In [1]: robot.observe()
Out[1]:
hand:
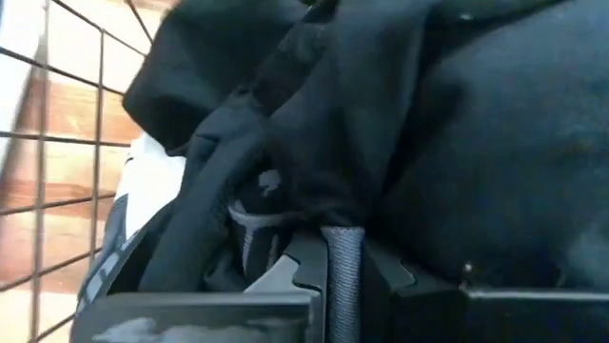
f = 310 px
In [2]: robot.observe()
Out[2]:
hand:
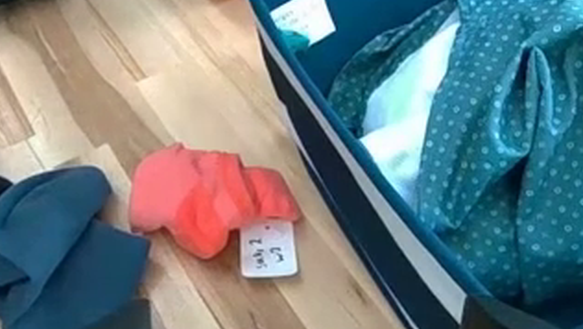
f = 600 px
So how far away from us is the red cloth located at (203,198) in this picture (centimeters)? 36.8
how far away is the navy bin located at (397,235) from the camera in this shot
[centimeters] 27.2
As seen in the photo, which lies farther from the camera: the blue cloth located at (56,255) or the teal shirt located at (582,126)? blue cloth
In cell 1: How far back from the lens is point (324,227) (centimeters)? 8.6
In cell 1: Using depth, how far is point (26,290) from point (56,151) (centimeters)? 7.9
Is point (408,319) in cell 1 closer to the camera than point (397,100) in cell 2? Yes
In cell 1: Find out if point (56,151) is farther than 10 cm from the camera Yes
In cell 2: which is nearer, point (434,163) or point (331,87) point (434,163)
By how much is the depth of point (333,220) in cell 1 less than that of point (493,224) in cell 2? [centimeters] 23.6
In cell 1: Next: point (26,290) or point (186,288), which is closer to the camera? point (186,288)
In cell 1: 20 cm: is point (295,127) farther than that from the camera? No
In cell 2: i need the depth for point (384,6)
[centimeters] 43.5
